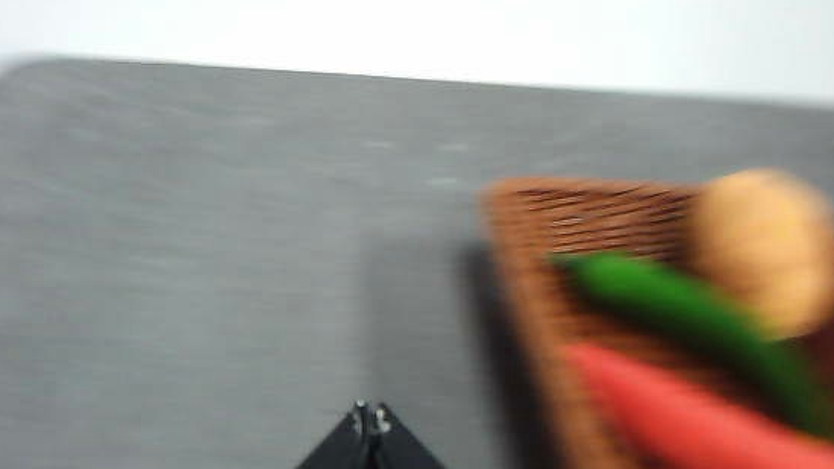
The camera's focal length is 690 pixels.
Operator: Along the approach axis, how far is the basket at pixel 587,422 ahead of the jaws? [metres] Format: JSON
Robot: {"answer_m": 0.084}
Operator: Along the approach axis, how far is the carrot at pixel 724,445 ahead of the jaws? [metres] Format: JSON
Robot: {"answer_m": 0.109}
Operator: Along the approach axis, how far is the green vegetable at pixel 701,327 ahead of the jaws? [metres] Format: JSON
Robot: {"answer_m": 0.194}
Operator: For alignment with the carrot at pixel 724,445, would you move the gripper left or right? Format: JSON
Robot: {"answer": "right"}
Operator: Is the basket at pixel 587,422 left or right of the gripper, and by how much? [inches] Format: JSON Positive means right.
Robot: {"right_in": 2.8}
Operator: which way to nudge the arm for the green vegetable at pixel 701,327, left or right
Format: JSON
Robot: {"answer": "right"}
